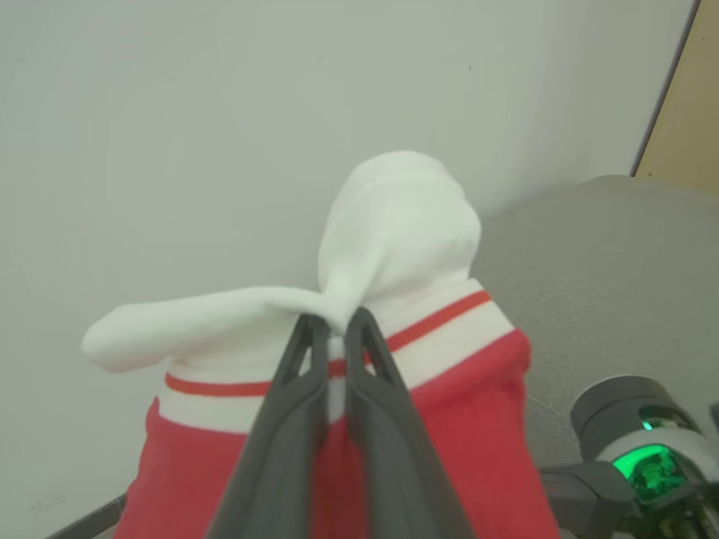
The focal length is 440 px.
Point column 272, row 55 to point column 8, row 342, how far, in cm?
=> 40.5 cm
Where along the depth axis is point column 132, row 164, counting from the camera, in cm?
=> 42.7 cm
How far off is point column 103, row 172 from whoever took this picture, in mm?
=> 411 mm
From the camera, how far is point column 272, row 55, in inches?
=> 19.0 in
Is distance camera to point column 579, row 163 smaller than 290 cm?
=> Yes
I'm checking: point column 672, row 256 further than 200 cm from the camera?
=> No
